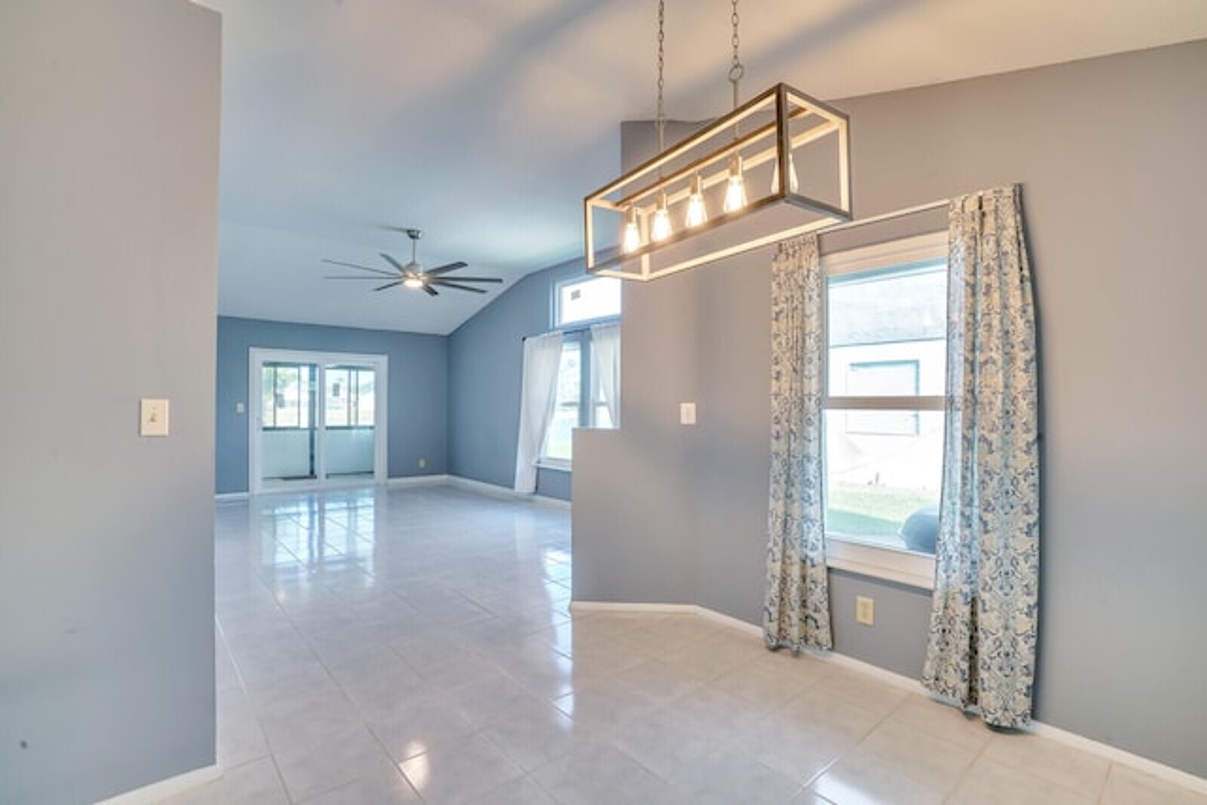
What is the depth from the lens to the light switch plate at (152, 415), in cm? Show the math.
Edge pixels: (154, 398), (154, 436)
Physical size across the view ≈ 12.6 cm
Apparent size = 436 − 398 = 38 px
Focal length ≈ 570 px
Depth = focal length × physical size / apparent size = 570 × 12.6 / 38 = 189.0 cm
